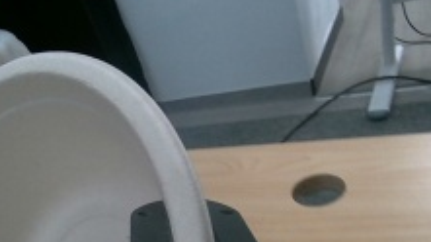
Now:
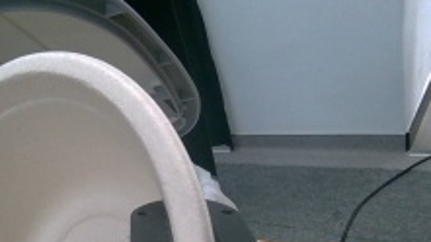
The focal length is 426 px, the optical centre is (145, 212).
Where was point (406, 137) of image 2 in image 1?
[311, 84]
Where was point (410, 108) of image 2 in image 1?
[312, 56]
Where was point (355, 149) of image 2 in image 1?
[269, 101]
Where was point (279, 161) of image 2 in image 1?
[202, 121]
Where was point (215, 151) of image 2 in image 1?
hidden
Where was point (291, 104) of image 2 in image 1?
[205, 65]
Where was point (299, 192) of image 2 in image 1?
[221, 146]
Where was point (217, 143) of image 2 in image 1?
hidden
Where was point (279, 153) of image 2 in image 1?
[202, 114]
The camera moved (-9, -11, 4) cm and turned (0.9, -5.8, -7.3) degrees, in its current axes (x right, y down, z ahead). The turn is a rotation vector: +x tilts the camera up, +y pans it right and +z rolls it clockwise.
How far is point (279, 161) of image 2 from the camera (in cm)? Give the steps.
In image 1: (202, 121)
Lens distortion: small
Corrected for the turn = (202, 121) rotated by (-0.9, 5.8, 7.3) degrees = (257, 137)
Shift in y = 137 - 161 = -24 px
Pixels from centre = 137 - 212 = -75 px
Depth = (focal length × move down - pixels from centre × move ahead) / shift = (426 × (-11) - (-75) × 4) / (-24) = (-4686 - (-300)) / (-24) = -4386 / (-24) = 182.8 cm
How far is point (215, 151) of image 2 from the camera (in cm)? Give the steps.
In image 1: hidden, so can't triangulate
Depth ≈ 212.3 cm
